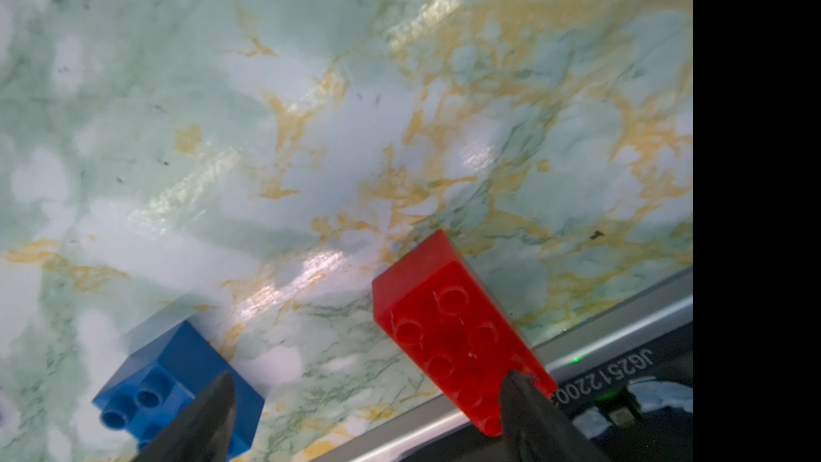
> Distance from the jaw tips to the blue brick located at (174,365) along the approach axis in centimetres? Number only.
1.3
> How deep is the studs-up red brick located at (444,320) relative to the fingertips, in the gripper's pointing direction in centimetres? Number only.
1.0
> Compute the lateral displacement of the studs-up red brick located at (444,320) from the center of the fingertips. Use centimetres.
right 2.5
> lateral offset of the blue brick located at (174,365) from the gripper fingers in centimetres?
left 6.3
